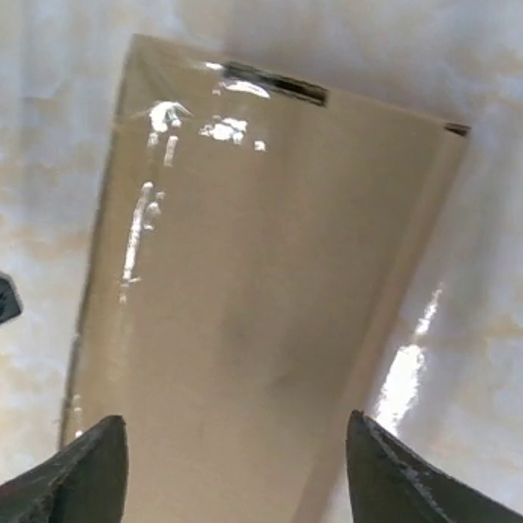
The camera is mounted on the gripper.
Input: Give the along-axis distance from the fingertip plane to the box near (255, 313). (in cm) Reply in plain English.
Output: Looking down the gripper's axis, the fingertips are behind the box near (255, 313) by 3.7 cm.
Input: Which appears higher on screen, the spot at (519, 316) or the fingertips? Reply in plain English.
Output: In the frame, the spot at (519, 316) appears higher than the fingertips.
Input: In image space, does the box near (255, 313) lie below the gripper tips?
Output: No.
